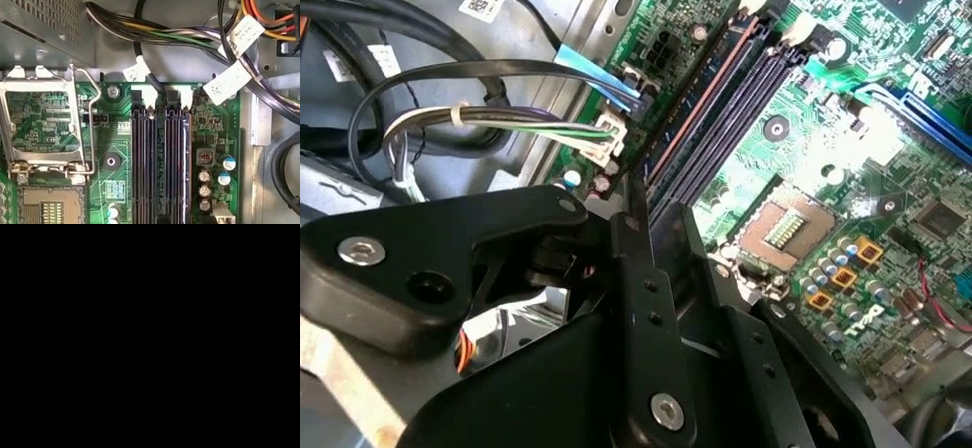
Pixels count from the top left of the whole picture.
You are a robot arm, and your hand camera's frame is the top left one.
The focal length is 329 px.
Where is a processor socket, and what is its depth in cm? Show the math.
Position in the image: (51, 212)
Opposite edges: (21, 219), (83, 219)
Size in the image = 83 - 21 = 62 px
True size ≈ 3.9 cm
Depth = focal length × true size / size in the image = 329 × 3.9 / 62 = 20.7 cm
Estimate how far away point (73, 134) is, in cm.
19.0
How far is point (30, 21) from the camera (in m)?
0.10
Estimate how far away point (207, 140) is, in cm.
20.5
